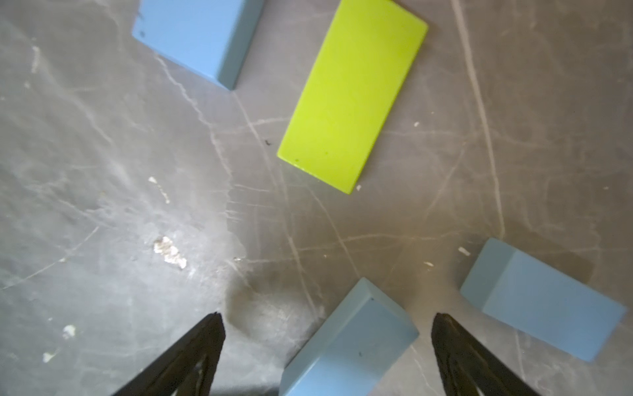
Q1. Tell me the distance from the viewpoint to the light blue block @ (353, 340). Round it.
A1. 9 cm

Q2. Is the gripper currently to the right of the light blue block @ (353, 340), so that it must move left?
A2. No

